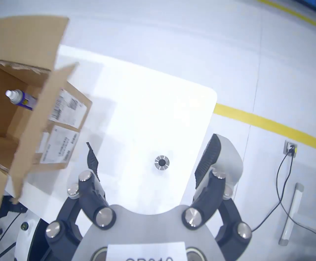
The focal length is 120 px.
[INFO] depth reading for the small metal slotted cylinder at <162, 162>: 30 cm.
[INFO] which nearer the spot at pixel <192, 12> or the spot at pixel <137, 212>: The spot at pixel <137, 212>.
[INFO] nearest to cam (the spot at pixel <255, 190>|the spot at pixel <164, 50>): The spot at pixel <255, 190>.
[INFO] the spot at pixel <216, 20> depth value: 117 cm.
[INFO] lens-to-spot at pixel <60, 62> distance: 44 cm.
[INFO] depth of the spot at pixel <248, 251>: 75 cm.
